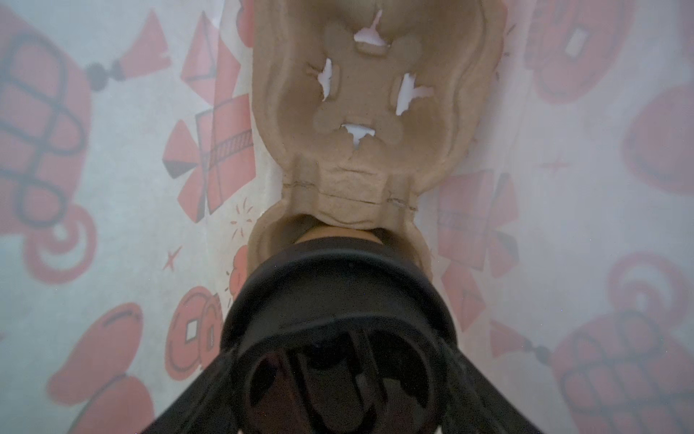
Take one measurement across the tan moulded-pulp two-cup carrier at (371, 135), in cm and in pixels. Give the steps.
True size ≈ 10.3 cm
Endpoints: (259, 133), (471, 138)
Size in the image = √((471 − 259)² + (138 − 133)²) = 212 px
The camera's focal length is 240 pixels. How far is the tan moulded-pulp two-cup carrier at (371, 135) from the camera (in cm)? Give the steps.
Depth = focal length × true size ÷ size in the image = 240 × 10.3 ÷ 212 = 11.7 cm
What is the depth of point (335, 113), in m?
0.131
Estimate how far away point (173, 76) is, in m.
0.132
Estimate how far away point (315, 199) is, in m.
0.117
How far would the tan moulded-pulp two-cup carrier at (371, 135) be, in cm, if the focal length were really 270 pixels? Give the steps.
Depth = focal length × true size ÷ size in the image = 270 × 10.3 ÷ 212 = 13.1 cm
